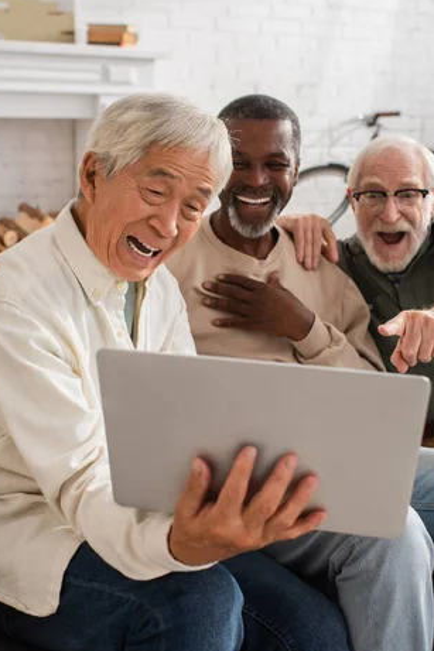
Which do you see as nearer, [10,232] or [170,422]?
[170,422]

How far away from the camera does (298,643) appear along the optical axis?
143 centimetres

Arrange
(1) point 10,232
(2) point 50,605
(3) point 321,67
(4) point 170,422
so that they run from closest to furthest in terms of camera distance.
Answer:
1. (4) point 170,422
2. (2) point 50,605
3. (1) point 10,232
4. (3) point 321,67

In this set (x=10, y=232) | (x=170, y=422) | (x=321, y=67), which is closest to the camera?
(x=170, y=422)

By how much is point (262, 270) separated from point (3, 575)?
3.37 ft

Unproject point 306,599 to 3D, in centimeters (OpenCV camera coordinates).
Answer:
(15, 45, 149)

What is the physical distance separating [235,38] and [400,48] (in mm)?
1157

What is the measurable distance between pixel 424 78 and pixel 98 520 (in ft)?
16.6

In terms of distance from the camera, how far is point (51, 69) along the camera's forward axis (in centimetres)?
432

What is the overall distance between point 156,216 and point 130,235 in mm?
50

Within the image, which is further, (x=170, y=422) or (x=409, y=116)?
(x=409, y=116)

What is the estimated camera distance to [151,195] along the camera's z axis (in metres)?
1.45

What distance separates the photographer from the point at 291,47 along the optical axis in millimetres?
5203

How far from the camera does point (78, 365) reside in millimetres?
1368

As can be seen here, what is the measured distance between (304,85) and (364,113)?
0.45 metres

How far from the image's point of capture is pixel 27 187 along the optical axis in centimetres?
470

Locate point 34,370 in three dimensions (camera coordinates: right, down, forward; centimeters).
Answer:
(-26, 6, 127)

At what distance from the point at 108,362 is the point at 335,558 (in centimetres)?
68

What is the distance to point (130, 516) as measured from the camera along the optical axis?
3.91 ft

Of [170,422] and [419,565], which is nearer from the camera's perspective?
[170,422]

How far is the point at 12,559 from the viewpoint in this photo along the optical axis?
52.1 inches

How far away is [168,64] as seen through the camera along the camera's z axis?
4.90 metres

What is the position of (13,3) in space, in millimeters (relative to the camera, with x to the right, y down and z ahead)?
(-961, -1522, 4318)
